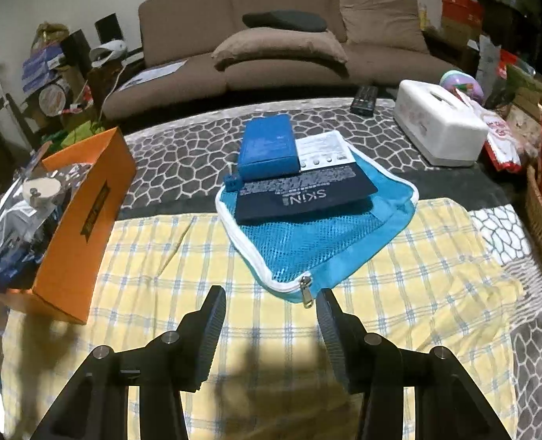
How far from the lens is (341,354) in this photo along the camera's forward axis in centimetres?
7.3

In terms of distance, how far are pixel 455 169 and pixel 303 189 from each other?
0.941ft

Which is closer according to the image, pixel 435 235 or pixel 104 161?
pixel 435 235

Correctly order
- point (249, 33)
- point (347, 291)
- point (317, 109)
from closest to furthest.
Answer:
point (347, 291) → point (317, 109) → point (249, 33)

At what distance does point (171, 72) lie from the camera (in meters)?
0.861

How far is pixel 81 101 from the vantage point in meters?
0.986

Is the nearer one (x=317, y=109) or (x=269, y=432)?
(x=269, y=432)

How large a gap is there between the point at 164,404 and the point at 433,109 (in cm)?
42.9

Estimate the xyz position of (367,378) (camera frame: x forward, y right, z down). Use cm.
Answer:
(6.0, 3.1, 5.0)

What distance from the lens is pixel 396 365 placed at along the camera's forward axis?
59 mm

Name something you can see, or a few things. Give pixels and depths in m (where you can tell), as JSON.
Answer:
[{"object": "blue mesh pouch", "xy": [316, 239]}, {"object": "yellow cloth", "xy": [157, 267], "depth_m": 0.256}, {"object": "sofa", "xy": [276, 38], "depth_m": 0.730}]

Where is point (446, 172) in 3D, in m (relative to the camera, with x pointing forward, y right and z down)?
(0.319, 0.288, -0.081)

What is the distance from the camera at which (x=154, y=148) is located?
1.428ft

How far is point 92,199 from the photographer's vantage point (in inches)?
10.31

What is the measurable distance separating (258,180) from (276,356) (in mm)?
208

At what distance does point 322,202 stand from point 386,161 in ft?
0.566

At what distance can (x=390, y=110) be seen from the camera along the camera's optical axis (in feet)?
1.502

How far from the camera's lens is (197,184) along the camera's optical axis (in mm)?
345
